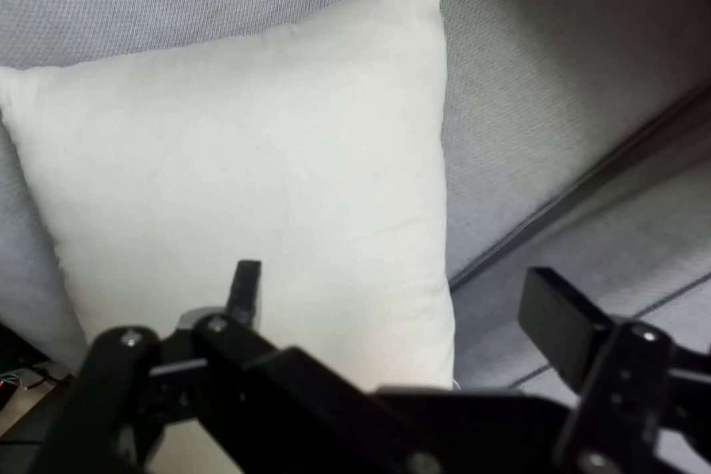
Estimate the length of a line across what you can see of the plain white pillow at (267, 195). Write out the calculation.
Real size ≈ 23.7 cm
Opposite edges: (36, 202), (445, 190)
Size in pixels = √((445 − 36)² + (202 − 190)²) = 409 px
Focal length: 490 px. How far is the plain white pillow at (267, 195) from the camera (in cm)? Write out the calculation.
Distance from the camera = focal length × real size ÷ size in pixels = 490 × 23.7 ÷ 409 = 28.4 cm
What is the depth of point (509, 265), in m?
0.422
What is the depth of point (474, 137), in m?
0.384
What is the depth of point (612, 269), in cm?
36.4
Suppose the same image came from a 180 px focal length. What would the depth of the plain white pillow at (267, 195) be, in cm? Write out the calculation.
Distance from the camera = focal length × real size ÷ size in pixels = 180 × 23.7 ÷ 409 = 10.4 cm
